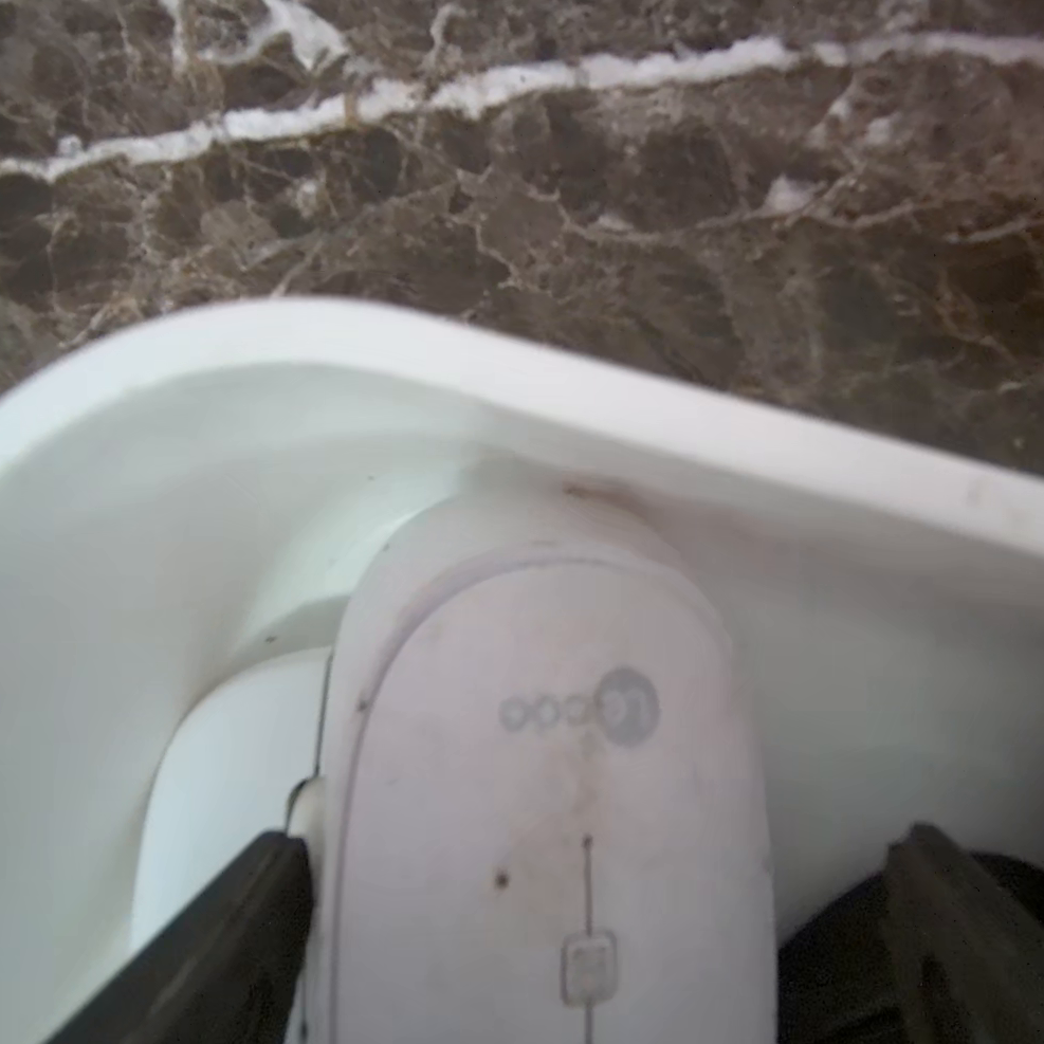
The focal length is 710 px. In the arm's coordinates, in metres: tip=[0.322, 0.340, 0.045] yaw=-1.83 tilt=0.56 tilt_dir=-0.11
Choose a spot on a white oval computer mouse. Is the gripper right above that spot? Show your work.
White oval computer mouse: pixel (546, 765)
Going straight down, the gripper lands at: (591, 874)
Gap right in the picture: about -0.003 m
Gap up in the picture: about 0.019 m
Picture right, in the arm's axes = (cos(yaw), sin(yaw)) = (cos(-1.83), sin(-1.83)) = (-0.256, -0.967)
Picture up, in the arm's axes = (-sin(yaw), cos(yaw)) = (0.967, -0.256)
Move = gap right * picture right + gap up * picture up = -0.003 * (-0.256, -0.967) + 0.019 * (0.967, -0.256) = (0.019, -0.002) m
Target = tip + move = (0.322, 0.340) + (0.019, -0.002) = (0.341, 0.338) m
Length of the move = sqrt(0.019^2 + (-0.002)^2) = 0.019 m
Lined up (within 0.02 m)? 0.019 < 0.02, so yes
